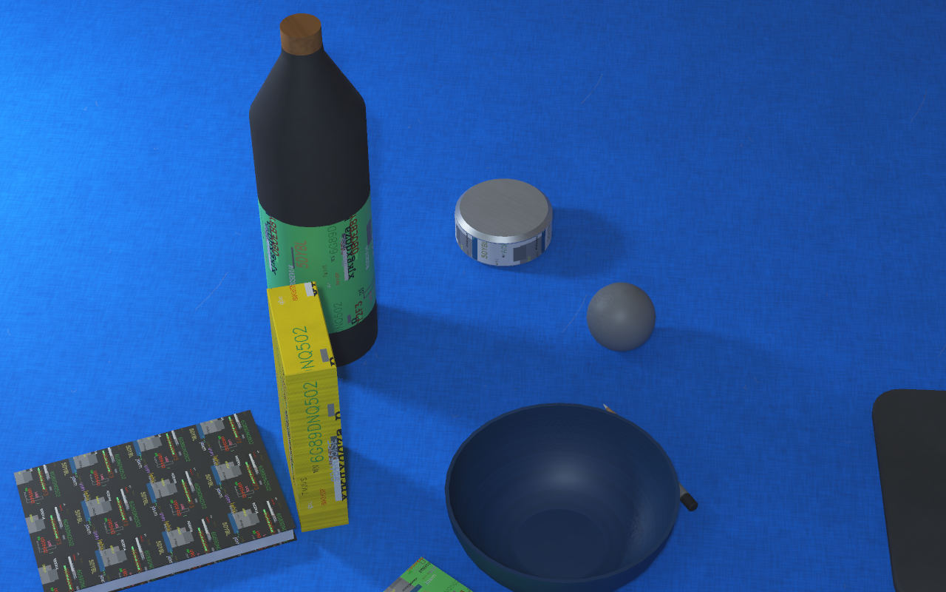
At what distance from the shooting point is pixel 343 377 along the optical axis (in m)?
1.536

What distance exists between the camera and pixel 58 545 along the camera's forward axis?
54.83 inches

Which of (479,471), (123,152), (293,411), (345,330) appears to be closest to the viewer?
(293,411)

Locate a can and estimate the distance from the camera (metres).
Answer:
[503,222], 1.620 metres

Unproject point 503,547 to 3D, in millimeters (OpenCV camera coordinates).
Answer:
(23, 187, 1400)

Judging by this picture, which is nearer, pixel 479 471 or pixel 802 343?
pixel 479 471

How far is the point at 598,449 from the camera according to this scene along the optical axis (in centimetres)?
143.1

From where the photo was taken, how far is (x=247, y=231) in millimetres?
1666

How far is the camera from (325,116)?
1380mm

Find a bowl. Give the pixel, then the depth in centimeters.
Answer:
(562,499), 143.4 centimeters

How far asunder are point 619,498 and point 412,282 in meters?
0.303

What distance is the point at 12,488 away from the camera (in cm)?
145.2

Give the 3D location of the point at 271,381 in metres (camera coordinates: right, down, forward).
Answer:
(-0.164, 0.070, 1.533)

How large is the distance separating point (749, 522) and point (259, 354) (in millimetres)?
427

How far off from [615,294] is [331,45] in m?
0.494

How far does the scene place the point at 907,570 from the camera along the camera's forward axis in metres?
1.378

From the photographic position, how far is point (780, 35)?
73.83 inches

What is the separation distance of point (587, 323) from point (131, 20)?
64.0cm

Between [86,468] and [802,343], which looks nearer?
[86,468]
